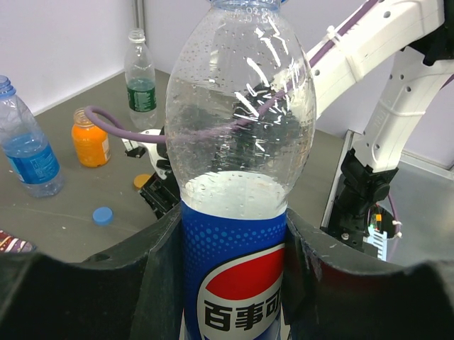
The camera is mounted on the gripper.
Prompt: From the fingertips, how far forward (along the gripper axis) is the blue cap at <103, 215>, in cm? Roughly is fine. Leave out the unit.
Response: 17

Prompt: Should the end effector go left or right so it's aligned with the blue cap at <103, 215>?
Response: left

